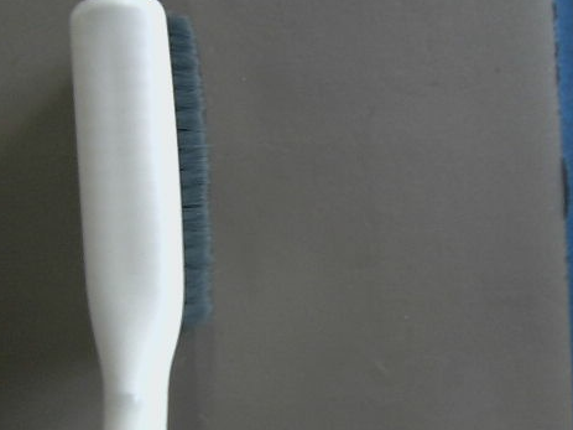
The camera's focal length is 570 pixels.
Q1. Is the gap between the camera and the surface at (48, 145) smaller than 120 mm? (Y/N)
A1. N.

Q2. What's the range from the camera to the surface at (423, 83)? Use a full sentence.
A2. From the look of it, the surface at (423, 83) is 268 mm from the camera.

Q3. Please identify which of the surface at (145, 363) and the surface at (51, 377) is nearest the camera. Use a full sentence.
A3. Of the surface at (145, 363) and the surface at (51, 377), the lower depth value goes to the surface at (145, 363).

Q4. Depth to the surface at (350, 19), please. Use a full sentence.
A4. In camera coordinates, the surface at (350, 19) has a depth of 272 mm.

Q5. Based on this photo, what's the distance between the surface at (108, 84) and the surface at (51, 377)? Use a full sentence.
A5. Measured point to point, the surface at (108, 84) and the surface at (51, 377) are 158 mm apart.

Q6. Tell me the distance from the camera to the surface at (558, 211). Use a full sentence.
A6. The camera's distance to the surface at (558, 211) comes out to 260 mm.

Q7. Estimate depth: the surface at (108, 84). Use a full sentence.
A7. Seen from the camera, the surface at (108, 84) lies at a depth of 227 mm.

